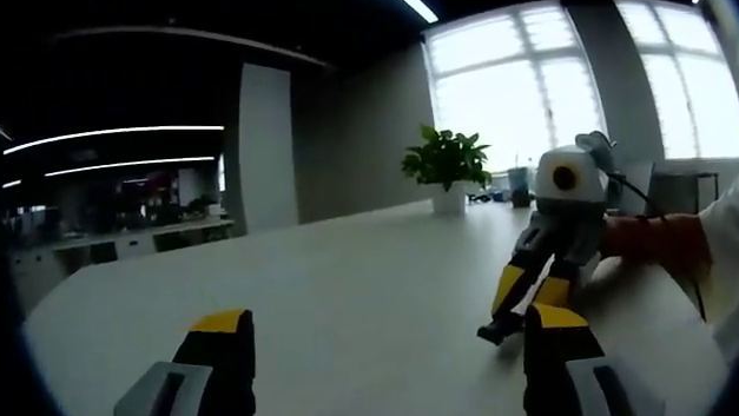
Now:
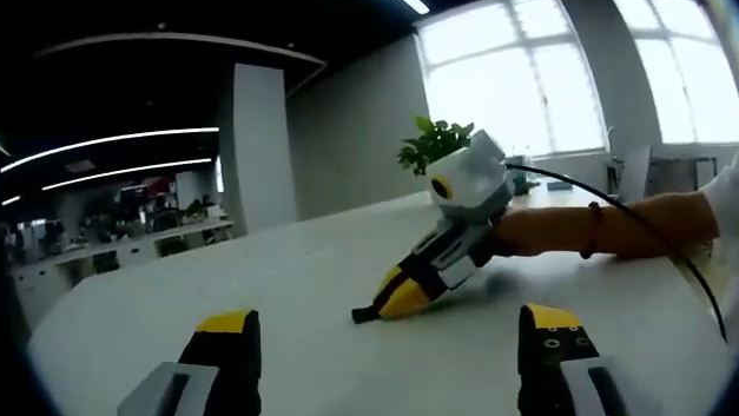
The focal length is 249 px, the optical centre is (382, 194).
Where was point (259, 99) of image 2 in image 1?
[265, 100]
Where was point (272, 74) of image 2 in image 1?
[279, 76]
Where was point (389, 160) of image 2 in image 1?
[392, 167]
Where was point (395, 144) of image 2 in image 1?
[399, 151]
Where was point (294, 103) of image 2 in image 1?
[299, 105]
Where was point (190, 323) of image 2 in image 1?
[187, 321]
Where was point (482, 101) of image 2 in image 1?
[487, 112]
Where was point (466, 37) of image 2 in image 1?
[473, 47]
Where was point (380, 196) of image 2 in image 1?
[381, 203]
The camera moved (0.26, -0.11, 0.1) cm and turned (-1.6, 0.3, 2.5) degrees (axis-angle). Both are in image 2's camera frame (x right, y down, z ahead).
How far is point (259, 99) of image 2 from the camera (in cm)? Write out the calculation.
Match in image 1: (265, 100)
Lens distortion: too large to triangulate
Estimated depth ≈ 246.5 cm
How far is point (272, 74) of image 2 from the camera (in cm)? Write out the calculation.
Match in image 1: (279, 76)
Lens distortion: too large to triangulate
Estimated depth ≈ 260.4 cm
